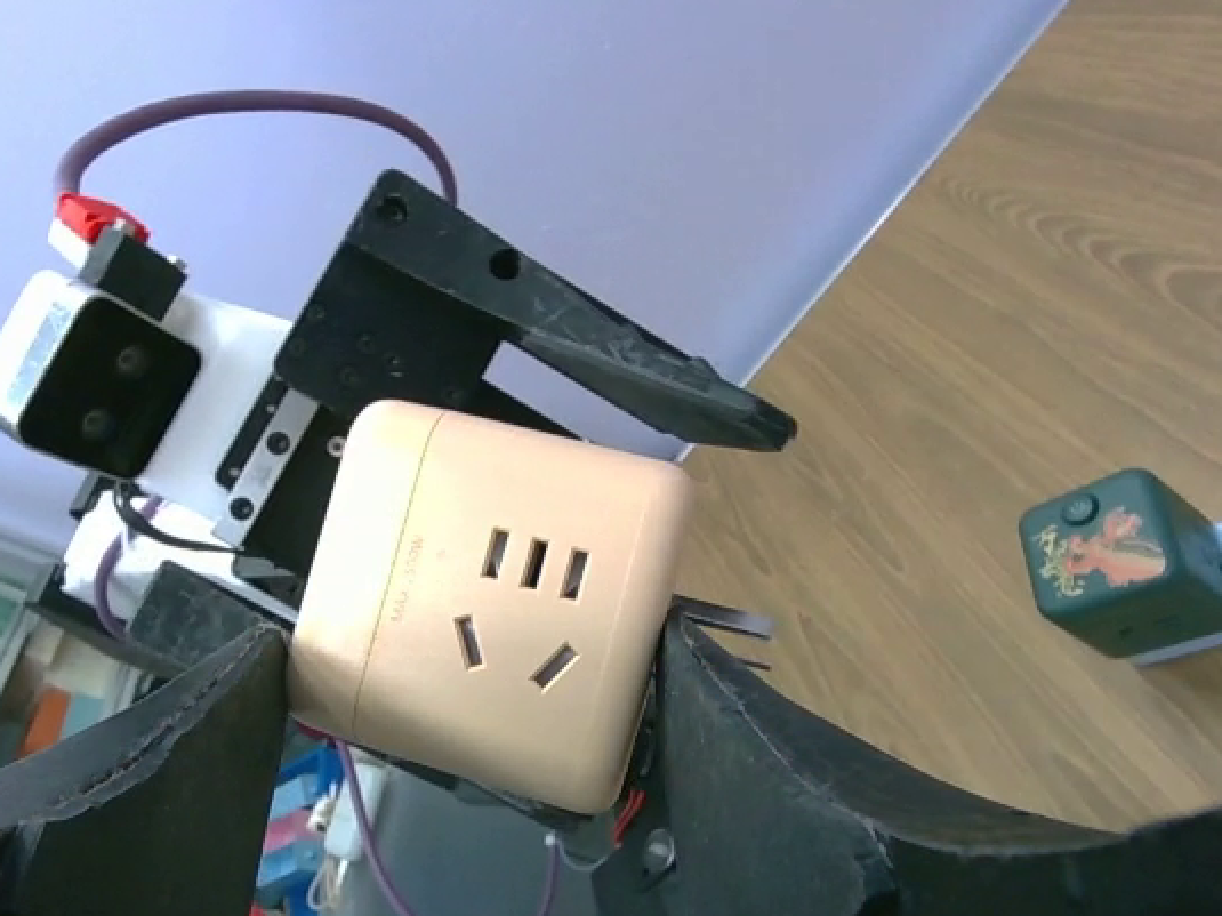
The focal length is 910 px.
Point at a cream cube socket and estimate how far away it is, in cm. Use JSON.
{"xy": [487, 597], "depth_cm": 14.0}
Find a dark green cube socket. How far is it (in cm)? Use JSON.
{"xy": [1127, 563], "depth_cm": 35.5}
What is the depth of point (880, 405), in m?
0.631
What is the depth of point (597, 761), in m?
0.136
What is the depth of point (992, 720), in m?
0.467
